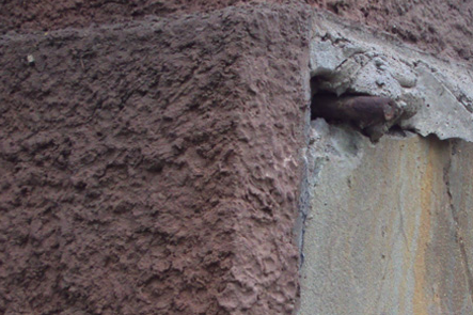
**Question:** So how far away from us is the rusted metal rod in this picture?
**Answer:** Roughly 103.0 cm from the viewpoint.

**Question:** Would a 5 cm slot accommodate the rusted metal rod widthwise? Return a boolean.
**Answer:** True

